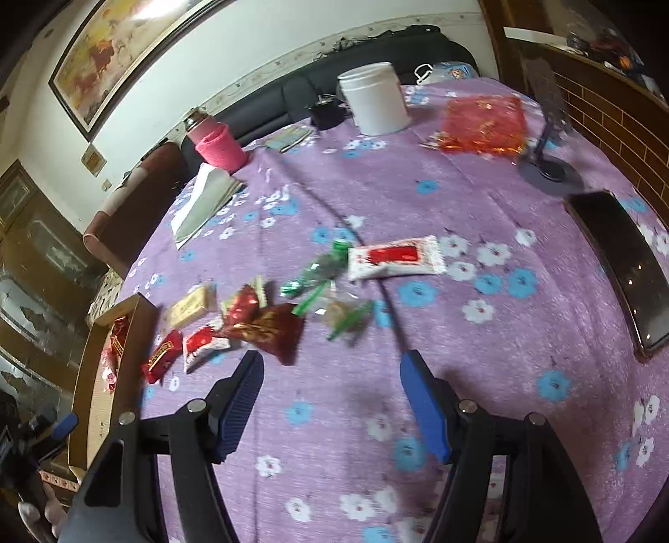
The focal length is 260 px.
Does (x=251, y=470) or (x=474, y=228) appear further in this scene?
(x=474, y=228)

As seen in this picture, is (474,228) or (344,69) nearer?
(474,228)

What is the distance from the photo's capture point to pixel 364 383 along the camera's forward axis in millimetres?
156

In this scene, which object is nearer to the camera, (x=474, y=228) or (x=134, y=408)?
(x=474, y=228)

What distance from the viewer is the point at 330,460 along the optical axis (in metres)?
0.135

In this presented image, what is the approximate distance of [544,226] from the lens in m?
0.153

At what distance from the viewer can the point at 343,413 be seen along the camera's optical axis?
15.0cm

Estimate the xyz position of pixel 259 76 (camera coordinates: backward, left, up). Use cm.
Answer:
(-113.8, 43.7, 130.4)

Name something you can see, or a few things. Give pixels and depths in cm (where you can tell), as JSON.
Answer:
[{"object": "flowered purple tablecloth", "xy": [481, 343], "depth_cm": 13.7}, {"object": "dark sofa", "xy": [376, 54]}, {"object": "framed painting", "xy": [126, 50]}]

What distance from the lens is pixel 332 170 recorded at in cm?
31.5

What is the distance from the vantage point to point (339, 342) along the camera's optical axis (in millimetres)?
180

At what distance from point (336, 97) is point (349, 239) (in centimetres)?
38.0

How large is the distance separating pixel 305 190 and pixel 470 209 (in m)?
0.185

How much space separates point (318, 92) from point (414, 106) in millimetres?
1020

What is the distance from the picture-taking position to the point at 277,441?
0.155 meters

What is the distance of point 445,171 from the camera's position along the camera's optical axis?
0.231 meters

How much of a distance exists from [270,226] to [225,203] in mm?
181

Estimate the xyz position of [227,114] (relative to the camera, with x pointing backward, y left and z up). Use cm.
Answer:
(-120.3, 62.1, 104.9)
